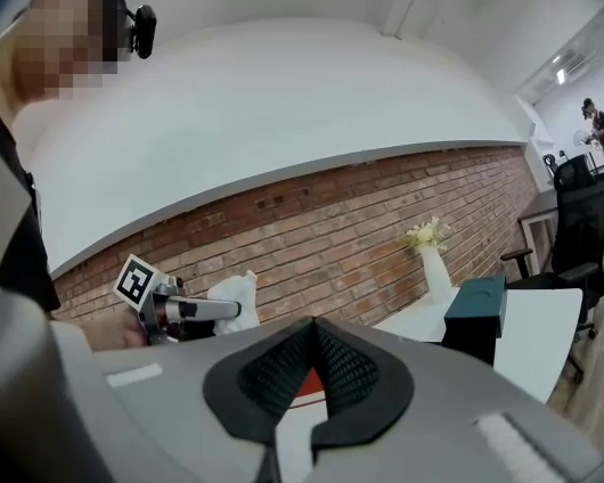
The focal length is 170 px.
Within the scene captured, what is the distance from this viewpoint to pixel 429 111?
2.274 feet

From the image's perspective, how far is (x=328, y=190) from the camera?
71.7cm

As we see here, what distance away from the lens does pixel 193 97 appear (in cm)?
60.5

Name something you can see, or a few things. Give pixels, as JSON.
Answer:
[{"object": "box", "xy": [476, 304]}]

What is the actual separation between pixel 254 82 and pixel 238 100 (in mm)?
153

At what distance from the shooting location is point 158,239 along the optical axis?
640mm

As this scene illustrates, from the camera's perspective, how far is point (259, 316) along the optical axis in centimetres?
62.4

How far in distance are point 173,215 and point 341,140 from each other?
734 millimetres

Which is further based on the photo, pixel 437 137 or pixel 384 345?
pixel 437 137

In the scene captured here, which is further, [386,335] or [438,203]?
[438,203]

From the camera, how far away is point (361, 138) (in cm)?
61.4

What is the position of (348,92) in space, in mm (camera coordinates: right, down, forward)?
(214, -728, 658)

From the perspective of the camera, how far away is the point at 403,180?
0.754 metres

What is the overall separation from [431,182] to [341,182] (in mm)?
540

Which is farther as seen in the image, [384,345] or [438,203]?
[438,203]

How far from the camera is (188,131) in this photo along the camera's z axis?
57.4 cm

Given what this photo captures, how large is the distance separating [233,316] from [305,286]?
439 mm

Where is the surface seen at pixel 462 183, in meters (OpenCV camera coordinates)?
(1.002, -0.358, 0.791)
